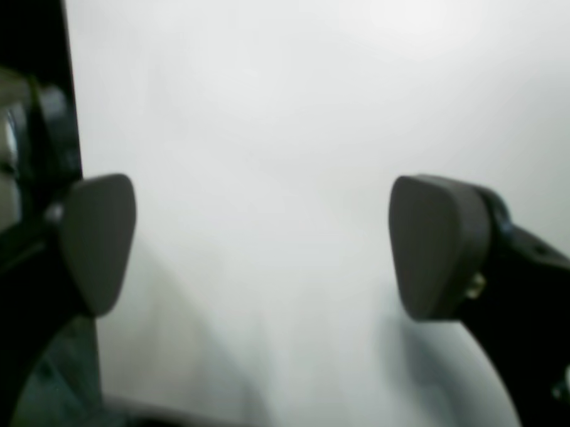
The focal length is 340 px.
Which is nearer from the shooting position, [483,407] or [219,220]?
[483,407]

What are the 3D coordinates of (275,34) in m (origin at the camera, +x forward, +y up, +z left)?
(0.225, 0.118, 0.007)

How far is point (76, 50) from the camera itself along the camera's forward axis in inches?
11.82

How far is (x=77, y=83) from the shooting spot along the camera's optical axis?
298mm

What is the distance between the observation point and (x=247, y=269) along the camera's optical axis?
235 millimetres

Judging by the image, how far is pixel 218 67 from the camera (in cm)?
24.2

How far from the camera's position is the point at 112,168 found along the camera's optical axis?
28.2cm

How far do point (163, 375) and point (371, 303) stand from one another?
0.589 feet

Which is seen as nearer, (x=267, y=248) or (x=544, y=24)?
(x=544, y=24)

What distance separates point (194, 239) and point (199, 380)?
108mm

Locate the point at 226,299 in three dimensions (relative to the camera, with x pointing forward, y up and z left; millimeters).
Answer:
(243, -62, 42)

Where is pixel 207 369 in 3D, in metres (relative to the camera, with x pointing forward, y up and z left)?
(0.251, -0.117, 0.058)

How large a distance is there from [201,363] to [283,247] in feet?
0.371

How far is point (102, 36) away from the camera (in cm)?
28.6

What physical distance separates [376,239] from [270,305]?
83mm

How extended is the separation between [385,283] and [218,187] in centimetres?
12.9

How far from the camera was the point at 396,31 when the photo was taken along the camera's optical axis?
195 mm

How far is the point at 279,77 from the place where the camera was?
0.224 metres

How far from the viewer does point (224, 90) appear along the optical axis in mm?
240

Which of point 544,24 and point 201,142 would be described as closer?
point 544,24

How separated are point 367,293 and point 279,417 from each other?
108mm
